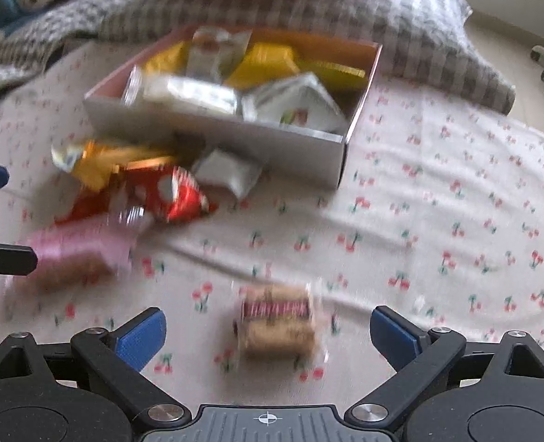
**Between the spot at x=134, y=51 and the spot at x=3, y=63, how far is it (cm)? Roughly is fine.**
32 centimeters

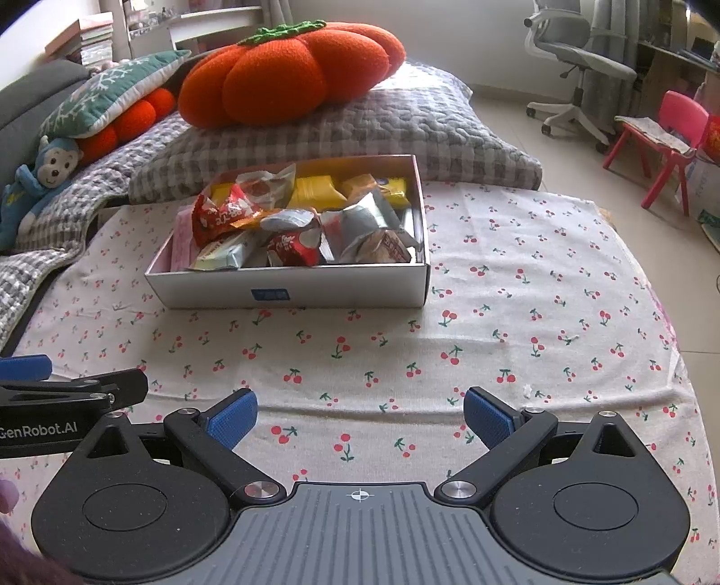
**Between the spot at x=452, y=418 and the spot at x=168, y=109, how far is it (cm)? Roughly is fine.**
93 centimeters

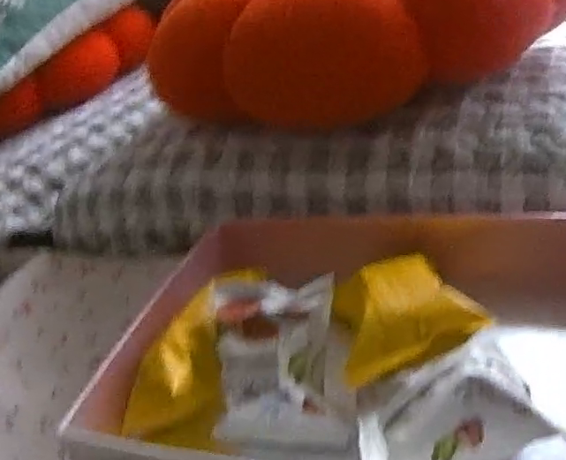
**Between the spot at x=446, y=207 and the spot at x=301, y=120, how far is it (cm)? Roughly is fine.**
12 centimeters

